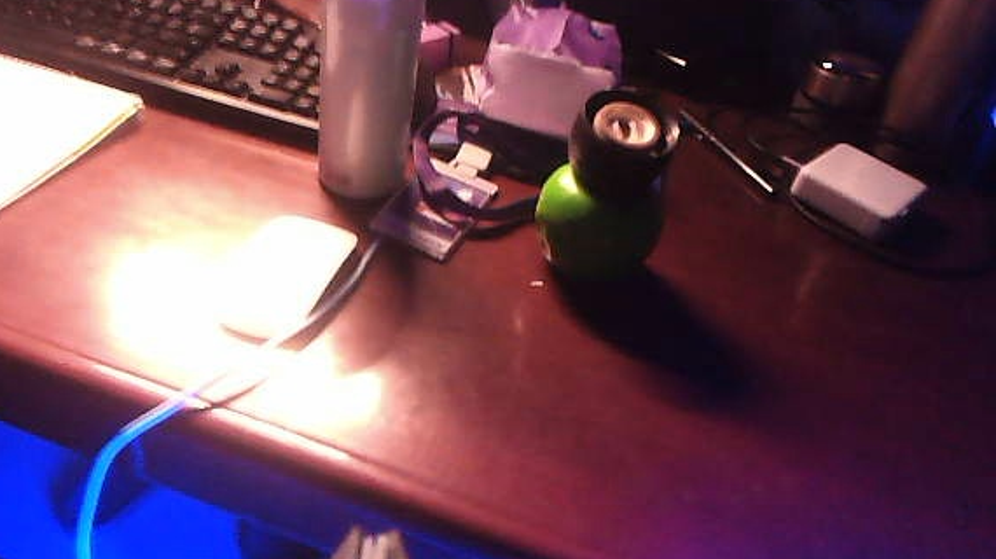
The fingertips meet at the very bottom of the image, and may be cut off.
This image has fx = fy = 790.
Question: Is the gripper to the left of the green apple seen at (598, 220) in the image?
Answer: Yes

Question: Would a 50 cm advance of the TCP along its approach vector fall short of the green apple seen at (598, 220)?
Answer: No

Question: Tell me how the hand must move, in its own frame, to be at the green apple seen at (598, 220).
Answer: Right: 9.6 cm, down: 15.4 cm, forward: 36.6 cm

